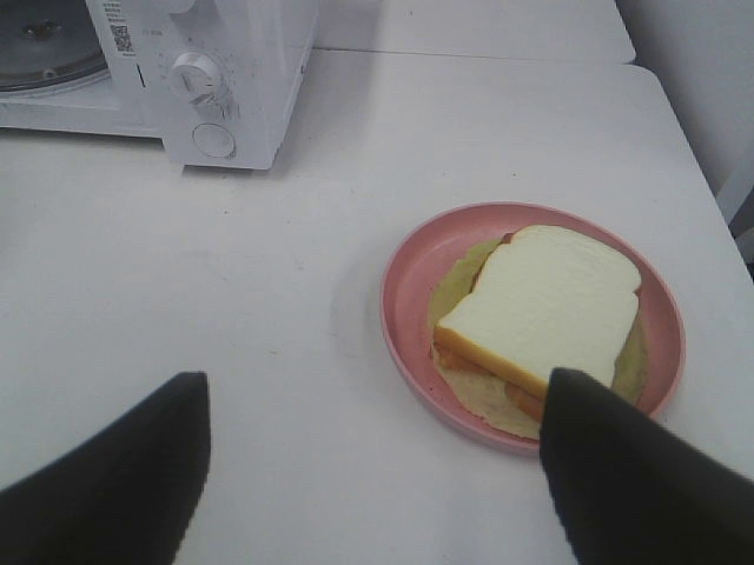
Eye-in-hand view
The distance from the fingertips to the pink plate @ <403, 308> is 12.4 inches.
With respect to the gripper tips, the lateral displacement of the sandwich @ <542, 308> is 4.5 inches right.
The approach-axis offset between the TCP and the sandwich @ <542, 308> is 9.6 inches.
